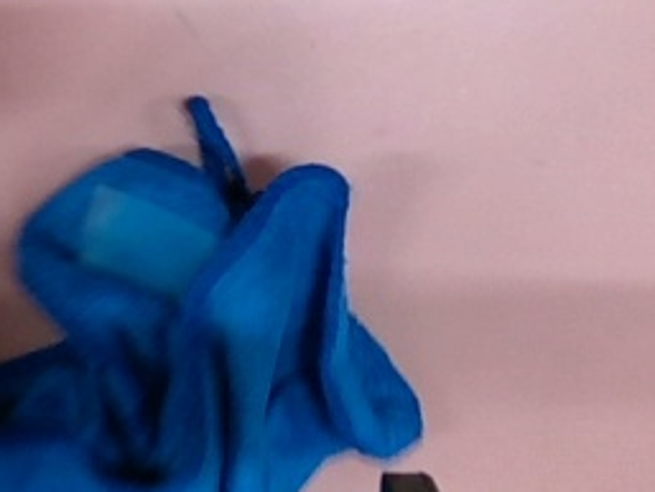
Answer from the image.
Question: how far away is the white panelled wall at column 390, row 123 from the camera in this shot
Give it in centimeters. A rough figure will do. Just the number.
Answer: no white panelled wall visible

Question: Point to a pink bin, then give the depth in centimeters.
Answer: not in this picture

